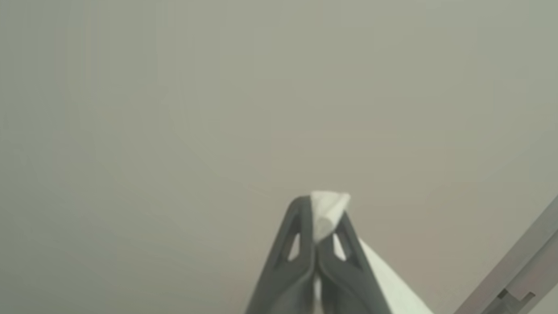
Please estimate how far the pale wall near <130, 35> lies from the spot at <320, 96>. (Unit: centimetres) Approx. 16.4 cm
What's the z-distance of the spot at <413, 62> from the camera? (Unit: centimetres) Approx. 32.4 cm
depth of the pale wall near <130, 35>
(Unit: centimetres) Approx. 33.6 cm
